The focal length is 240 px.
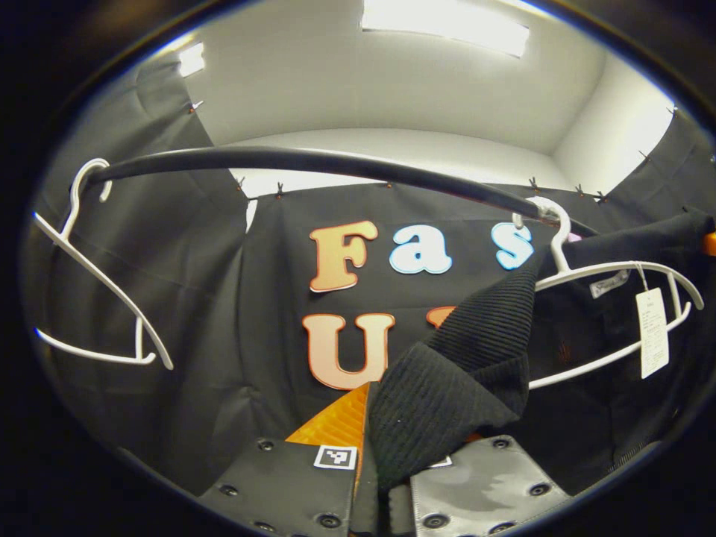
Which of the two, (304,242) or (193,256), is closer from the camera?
(193,256)

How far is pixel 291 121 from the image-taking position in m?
1.517

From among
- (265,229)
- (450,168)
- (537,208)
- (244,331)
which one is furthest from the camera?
(450,168)

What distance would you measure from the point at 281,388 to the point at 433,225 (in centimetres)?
89.6

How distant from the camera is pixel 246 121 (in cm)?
142.0

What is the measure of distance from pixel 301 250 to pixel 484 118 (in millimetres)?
1816

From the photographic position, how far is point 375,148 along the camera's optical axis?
1.460m

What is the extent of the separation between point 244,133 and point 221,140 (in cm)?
25.9

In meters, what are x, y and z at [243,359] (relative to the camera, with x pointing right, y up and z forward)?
(-0.433, -0.376, 0.753)

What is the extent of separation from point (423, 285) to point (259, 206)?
0.849m

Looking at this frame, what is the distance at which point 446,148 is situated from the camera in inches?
55.96

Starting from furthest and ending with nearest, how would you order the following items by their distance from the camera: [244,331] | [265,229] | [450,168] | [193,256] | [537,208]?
[450,168], [265,229], [244,331], [193,256], [537,208]

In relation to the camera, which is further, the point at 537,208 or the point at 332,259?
the point at 332,259

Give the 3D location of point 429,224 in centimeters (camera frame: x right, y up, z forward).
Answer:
(27.0, 19.5, 87.1)

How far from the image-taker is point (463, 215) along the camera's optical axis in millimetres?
855

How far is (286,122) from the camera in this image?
151.9 cm

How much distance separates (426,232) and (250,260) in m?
0.715

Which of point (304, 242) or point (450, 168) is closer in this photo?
point (304, 242)

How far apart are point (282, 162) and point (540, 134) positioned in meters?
2.323

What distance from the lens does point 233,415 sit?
600mm

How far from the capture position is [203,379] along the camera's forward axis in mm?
565

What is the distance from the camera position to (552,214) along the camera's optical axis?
17.2 centimetres

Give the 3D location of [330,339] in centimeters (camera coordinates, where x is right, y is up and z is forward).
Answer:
(-9.5, -27.0, 76.6)
